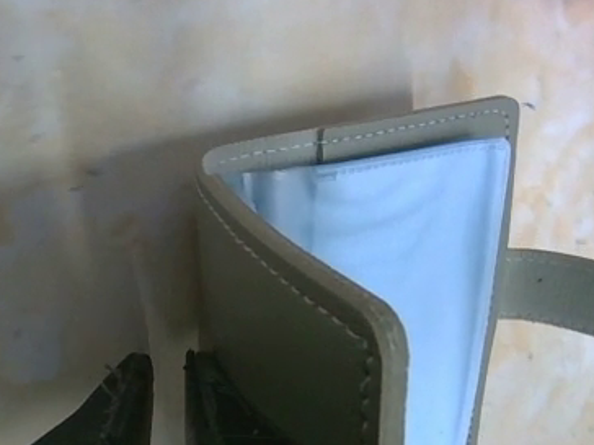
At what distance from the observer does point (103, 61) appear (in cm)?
12.1

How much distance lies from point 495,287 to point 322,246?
0.054m

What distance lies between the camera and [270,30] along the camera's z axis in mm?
144

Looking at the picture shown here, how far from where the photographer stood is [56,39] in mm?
115

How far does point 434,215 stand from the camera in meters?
0.161

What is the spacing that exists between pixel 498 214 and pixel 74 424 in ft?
0.365

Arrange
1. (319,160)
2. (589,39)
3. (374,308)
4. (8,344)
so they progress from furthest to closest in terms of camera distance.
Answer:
(589,39) > (319,160) > (8,344) > (374,308)

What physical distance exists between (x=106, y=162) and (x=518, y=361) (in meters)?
0.154

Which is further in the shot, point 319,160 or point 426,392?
point 426,392

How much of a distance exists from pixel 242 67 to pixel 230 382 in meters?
0.061

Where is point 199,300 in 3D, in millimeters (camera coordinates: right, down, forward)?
(-20, 16, 143)

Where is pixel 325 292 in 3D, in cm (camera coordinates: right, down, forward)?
(0.3, 0.9, 9.5)

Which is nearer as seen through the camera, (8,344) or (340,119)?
(8,344)

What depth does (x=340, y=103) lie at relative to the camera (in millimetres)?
160

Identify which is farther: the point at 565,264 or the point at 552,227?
the point at 552,227

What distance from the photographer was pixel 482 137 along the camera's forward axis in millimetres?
165

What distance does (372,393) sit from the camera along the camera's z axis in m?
0.089

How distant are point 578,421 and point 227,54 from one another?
19.4 cm

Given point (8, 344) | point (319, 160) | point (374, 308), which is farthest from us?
point (319, 160)

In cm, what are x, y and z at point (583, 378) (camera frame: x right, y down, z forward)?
(9.6, 5.4, 25.8)

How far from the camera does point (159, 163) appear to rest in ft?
0.432

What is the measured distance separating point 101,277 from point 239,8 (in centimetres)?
5.8

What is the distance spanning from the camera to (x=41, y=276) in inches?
4.68
